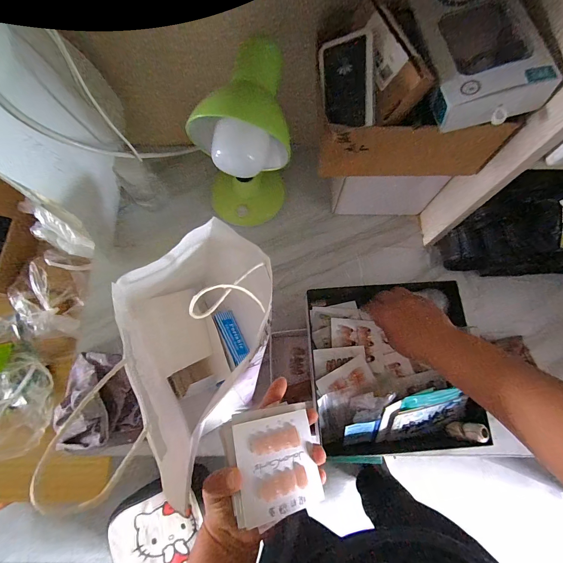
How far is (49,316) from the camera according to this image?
0.646 m

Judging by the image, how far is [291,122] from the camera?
0.566 metres

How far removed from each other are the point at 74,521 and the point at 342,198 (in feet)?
4.721

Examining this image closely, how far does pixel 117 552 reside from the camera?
86.5 cm

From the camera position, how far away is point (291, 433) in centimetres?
30.0

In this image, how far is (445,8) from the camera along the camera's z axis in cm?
35.1

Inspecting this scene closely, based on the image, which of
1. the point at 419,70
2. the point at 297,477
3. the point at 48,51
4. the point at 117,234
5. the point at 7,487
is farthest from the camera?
the point at 7,487

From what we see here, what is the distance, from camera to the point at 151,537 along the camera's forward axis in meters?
0.876

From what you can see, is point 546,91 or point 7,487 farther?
point 7,487

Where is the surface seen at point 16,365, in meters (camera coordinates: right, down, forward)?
(-0.563, 0.178, 0.649)

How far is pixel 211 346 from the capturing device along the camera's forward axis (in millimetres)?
448

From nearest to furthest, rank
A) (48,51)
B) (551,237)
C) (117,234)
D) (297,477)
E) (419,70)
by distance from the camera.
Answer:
(297,477) < (419,70) < (48,51) < (551,237) < (117,234)

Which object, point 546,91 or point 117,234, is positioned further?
point 117,234

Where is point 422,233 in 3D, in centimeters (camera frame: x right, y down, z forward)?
(27.6, -9.4, 60.1)

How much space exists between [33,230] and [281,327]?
1.910 ft

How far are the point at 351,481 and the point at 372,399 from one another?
942mm

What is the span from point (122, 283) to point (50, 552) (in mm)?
1436

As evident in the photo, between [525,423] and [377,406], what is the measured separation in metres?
0.155

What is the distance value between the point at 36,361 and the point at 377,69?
0.815m

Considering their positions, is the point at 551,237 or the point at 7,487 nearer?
the point at 551,237

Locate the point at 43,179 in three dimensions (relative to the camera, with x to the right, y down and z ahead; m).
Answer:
(-0.287, -0.123, 0.368)

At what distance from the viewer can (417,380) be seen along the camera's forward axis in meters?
0.448

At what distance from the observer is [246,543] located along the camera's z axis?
11.85 inches
